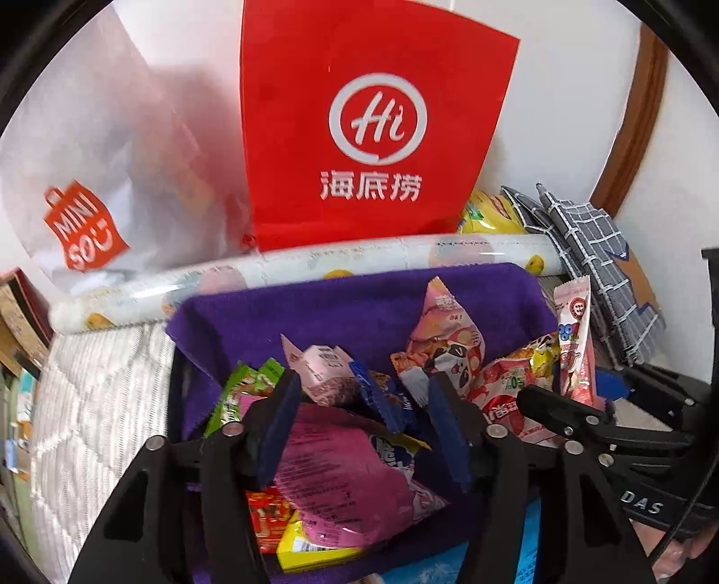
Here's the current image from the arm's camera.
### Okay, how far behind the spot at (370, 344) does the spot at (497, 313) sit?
~3.5 cm.

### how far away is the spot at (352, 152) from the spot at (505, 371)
~21.3 cm.

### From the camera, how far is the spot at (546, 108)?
~28.4 cm.

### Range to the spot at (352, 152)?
~21.2 cm.

